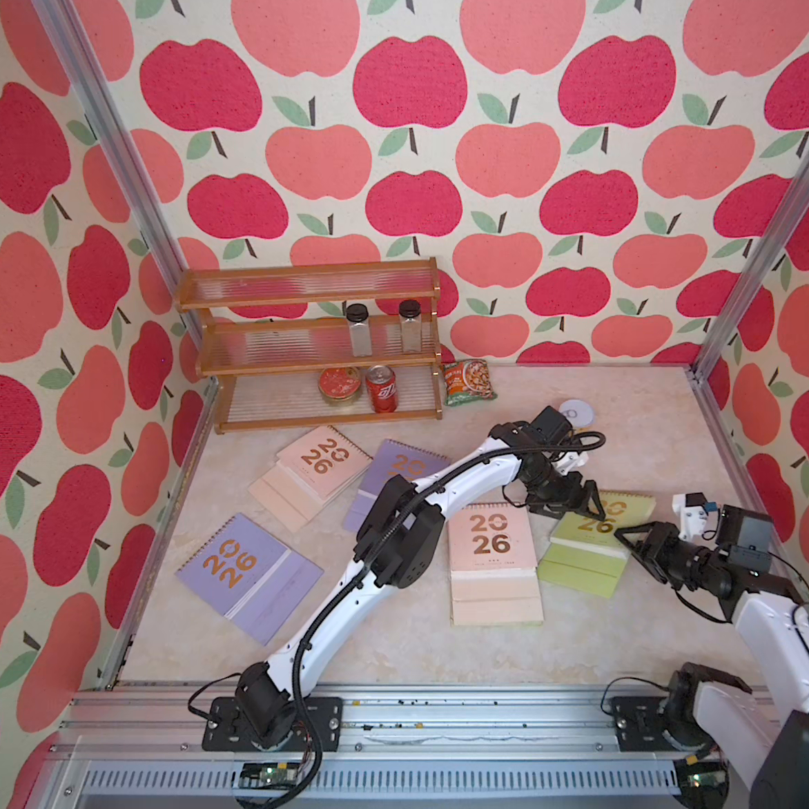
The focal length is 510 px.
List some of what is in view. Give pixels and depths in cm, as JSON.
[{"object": "flat red tin can", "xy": [337, 386], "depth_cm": 113.0}, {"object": "green orange snack packet", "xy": [466, 380], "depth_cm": 116.8}, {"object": "red soda can", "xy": [382, 384], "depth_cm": 104.8}, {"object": "wooden three-tier shelf rack", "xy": [300, 346], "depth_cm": 118.4}]
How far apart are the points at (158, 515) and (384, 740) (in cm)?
61.7
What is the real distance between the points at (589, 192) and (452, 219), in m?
0.262
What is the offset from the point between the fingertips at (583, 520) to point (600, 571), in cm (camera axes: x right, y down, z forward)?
-0.2, 6.3, -9.9
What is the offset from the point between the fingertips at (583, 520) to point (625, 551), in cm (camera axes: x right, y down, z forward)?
3.2, 2.5, -12.0
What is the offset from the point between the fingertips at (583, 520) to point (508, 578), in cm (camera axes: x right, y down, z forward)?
-14.6, 9.1, -5.2
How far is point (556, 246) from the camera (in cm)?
103.5
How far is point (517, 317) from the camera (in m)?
1.169
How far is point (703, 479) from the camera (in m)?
1.030
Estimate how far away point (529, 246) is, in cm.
103.5
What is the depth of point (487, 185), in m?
0.945
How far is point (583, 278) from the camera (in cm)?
109.5
